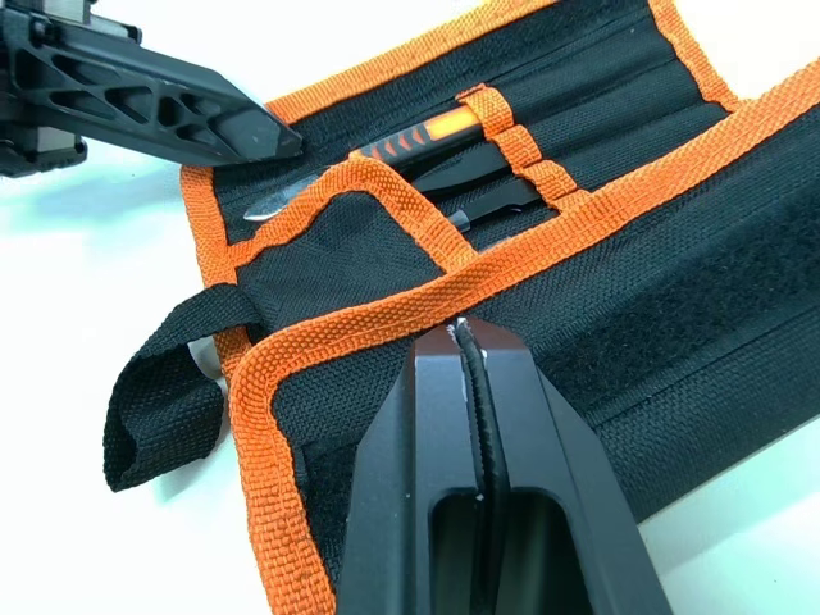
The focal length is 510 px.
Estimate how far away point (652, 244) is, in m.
0.112
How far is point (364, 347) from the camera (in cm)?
11.1
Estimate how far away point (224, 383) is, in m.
0.121
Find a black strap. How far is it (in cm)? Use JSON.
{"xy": [159, 405], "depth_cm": 11.0}
